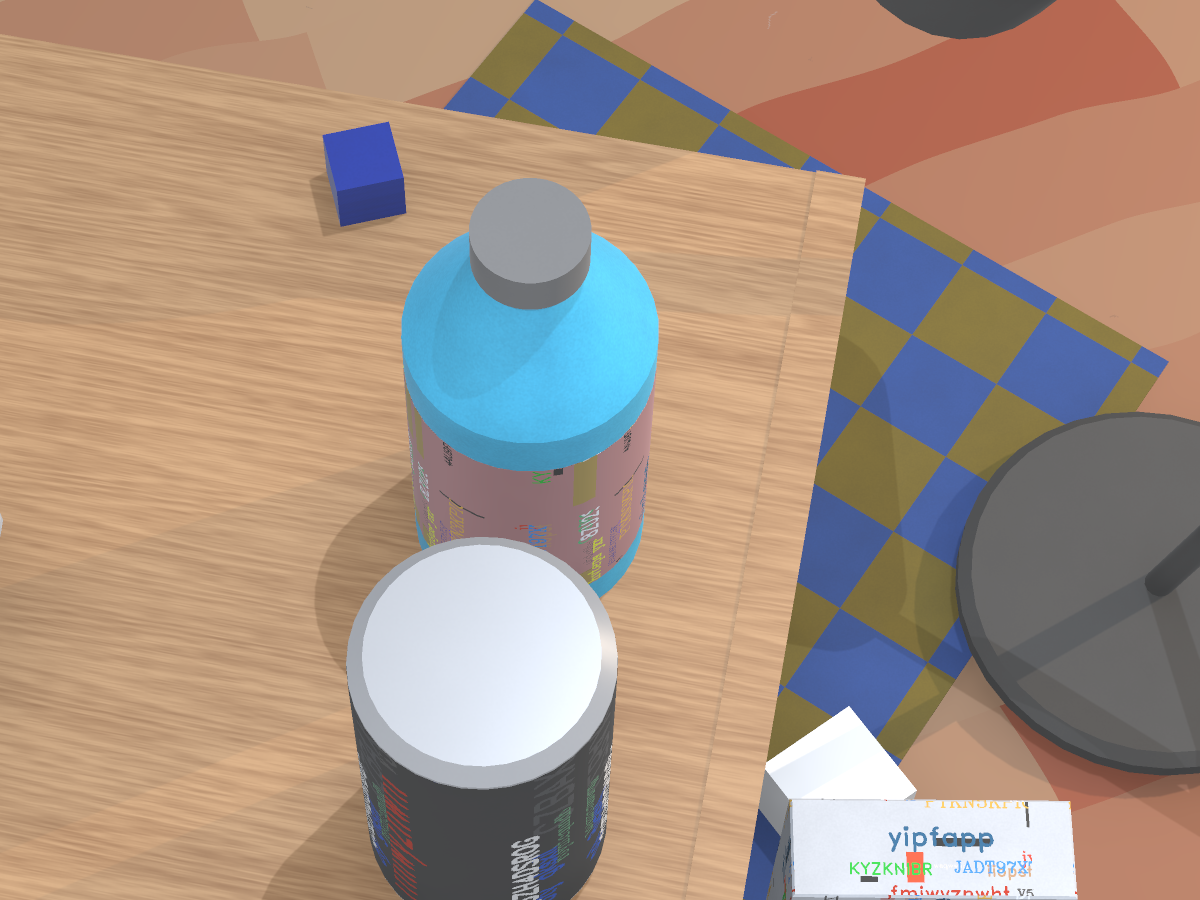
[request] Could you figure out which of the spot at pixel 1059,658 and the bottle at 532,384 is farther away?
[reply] the spot at pixel 1059,658
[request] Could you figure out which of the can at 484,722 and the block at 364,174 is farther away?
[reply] the block
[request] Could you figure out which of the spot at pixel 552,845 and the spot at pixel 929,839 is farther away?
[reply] the spot at pixel 929,839
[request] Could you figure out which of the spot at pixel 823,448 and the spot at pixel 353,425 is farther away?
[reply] the spot at pixel 823,448
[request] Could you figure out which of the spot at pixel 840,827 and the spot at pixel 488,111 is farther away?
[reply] the spot at pixel 488,111
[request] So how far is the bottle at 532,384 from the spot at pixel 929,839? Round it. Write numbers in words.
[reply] thirty centimetres
